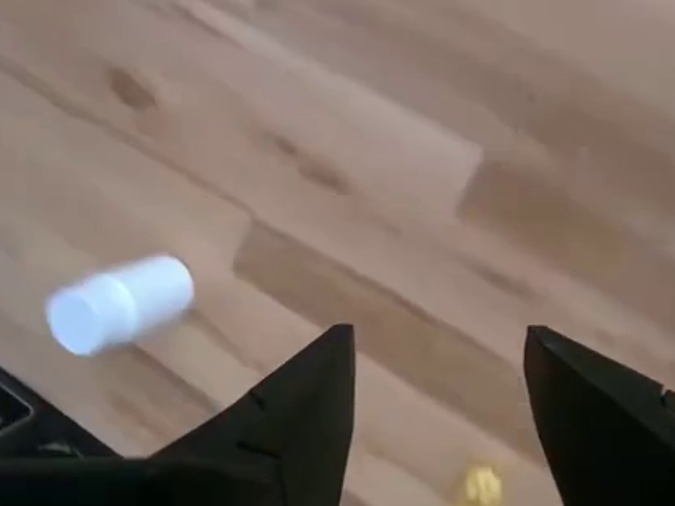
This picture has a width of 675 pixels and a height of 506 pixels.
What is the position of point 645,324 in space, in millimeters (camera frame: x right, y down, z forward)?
(144, 33, 231)

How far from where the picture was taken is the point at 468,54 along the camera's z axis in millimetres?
236

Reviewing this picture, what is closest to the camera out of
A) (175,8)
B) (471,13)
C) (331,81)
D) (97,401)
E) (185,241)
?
(471,13)

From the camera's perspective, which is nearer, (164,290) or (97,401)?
(164,290)

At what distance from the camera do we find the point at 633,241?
22.5cm

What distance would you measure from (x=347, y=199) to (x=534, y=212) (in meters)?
0.097

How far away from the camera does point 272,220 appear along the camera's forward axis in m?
0.302

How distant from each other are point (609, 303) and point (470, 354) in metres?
0.075

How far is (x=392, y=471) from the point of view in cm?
30.9

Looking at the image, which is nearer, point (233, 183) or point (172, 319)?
point (233, 183)

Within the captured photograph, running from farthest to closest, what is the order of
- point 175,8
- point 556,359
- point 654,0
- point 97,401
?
1. point 97,401
2. point 175,8
3. point 654,0
4. point 556,359

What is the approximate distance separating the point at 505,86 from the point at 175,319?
0.245m

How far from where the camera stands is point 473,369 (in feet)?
0.893

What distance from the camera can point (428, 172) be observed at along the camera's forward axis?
0.845 feet

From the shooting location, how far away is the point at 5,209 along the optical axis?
38.8cm

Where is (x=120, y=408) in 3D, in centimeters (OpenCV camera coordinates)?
(-15.4, 11.1, 39.2)

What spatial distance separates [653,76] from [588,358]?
17.8 cm

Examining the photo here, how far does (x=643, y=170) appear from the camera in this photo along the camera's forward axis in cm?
21.7

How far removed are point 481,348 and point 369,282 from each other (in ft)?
0.227

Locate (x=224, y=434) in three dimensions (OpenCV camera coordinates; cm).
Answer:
(-1.3, 2.2, 6.5)

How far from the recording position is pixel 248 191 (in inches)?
11.95

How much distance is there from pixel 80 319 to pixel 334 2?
203 mm

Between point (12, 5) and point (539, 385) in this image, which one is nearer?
point (539, 385)
